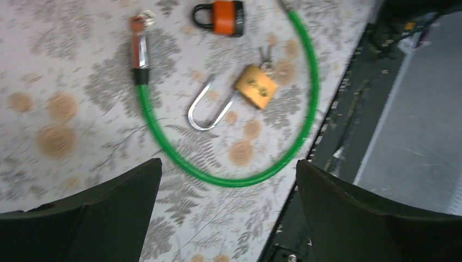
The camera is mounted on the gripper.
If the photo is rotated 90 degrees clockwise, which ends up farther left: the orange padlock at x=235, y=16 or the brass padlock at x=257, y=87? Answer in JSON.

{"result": "the brass padlock"}

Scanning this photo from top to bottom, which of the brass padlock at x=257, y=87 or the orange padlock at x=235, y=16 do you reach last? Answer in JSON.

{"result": "the brass padlock"}

